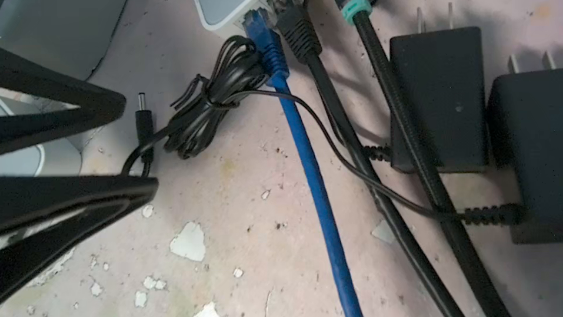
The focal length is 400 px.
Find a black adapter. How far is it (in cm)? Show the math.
Pixel: (439, 60)
Endpoints: (434, 31), (445, 172)
Size in the image = sqrt((445 - 434)^2 + (172 - 31)^2) = 141 px
True size ≈ 5.0 cm
Depth = focal length * true size / size in the image = 400 * 5.0 / 141 = 14.2 cm
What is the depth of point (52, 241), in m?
0.152
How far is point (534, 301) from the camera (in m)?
0.146
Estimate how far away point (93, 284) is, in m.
0.214
